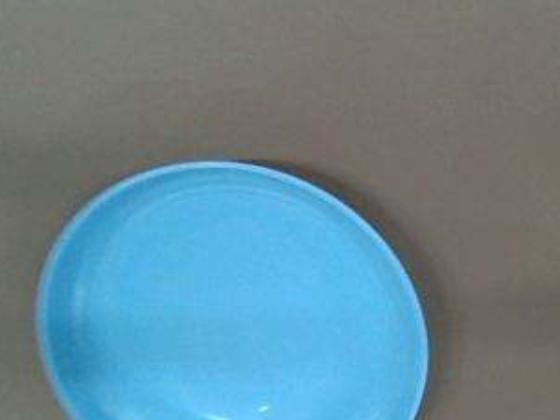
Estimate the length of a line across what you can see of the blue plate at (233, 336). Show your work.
True span ≈ 20.1 cm
Edge pixels: (39, 336), (426, 336)
Span in pixels = 426 - 39 = 387 px
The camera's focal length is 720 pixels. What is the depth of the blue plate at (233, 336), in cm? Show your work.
Depth = focal length × true span / span in pixels = 720 × 20.1 / 387 = 37.4 cm
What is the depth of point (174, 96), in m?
0.339
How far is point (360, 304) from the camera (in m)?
0.365
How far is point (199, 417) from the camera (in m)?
0.399
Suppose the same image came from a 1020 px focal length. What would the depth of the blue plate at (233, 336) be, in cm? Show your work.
Depth = focal length × true span / span in pixels = 1020 × 20.1 / 387 = 53.0 cm
